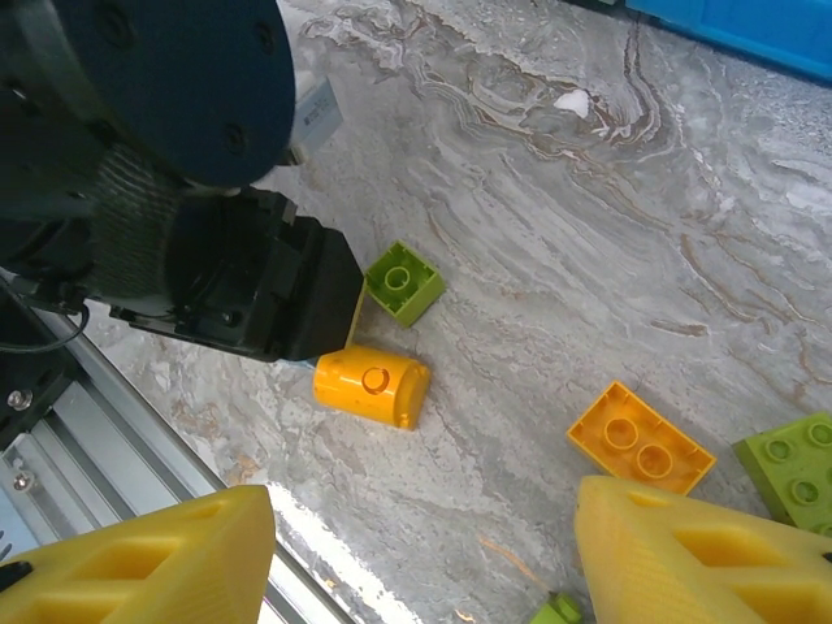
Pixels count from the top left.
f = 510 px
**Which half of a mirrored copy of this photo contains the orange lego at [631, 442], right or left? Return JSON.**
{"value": "left"}

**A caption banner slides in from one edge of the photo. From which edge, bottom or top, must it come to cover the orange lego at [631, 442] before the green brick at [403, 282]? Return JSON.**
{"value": "bottom"}

